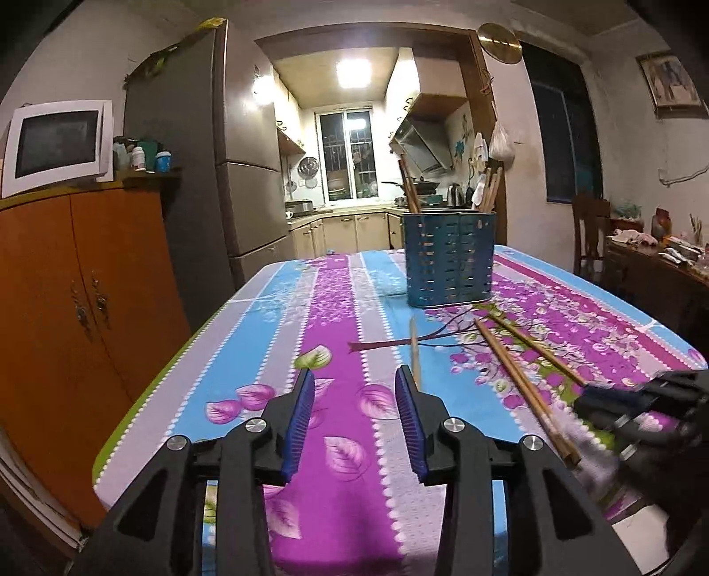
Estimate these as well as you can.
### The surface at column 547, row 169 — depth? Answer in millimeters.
Somewhere near 1380 mm.

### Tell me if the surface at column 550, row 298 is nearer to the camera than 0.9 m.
yes

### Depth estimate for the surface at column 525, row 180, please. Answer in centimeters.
137.9 cm, roughly.

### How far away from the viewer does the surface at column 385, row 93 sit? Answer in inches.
Close to 107.3 in.

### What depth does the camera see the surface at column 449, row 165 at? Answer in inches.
Approximately 85.1 in.

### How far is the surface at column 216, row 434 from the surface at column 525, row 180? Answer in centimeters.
approx 193.3 cm

